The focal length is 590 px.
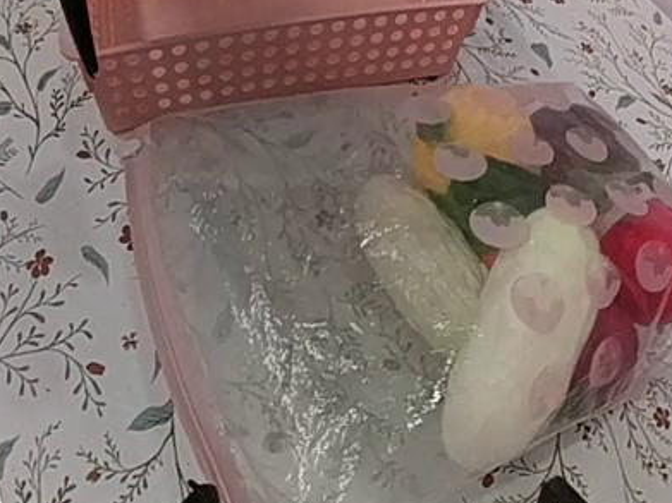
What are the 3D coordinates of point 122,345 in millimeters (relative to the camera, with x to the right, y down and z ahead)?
(-122, 55, 318)

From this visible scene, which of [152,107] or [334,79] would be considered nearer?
[152,107]

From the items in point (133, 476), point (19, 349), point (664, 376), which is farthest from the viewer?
point (664, 376)

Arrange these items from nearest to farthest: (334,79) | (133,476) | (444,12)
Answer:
(133,476) < (444,12) < (334,79)

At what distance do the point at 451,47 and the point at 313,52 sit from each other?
10.8 centimetres

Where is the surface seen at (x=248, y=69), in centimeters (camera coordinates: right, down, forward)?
(-5.9, -12.0, 37.2)

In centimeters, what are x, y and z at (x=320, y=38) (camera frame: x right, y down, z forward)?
(-1.1, -13.8, 36.4)

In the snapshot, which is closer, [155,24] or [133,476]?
[133,476]

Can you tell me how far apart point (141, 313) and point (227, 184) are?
10.1cm

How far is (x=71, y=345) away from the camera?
31.4 cm

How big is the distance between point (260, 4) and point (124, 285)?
0.271 meters

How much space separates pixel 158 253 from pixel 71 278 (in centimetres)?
5.9

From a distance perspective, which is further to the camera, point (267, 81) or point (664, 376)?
point (267, 81)

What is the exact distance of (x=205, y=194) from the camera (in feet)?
1.205

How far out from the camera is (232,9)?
0.458 m

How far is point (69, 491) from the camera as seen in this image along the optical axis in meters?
0.275

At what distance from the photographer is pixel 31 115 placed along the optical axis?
389 millimetres

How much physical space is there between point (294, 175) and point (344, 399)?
0.510 ft

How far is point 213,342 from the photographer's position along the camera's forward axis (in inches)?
12.42

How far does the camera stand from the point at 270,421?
0.965ft

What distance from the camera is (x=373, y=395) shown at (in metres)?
0.302

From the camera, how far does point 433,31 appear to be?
0.388 m

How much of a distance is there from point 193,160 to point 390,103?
15.1cm
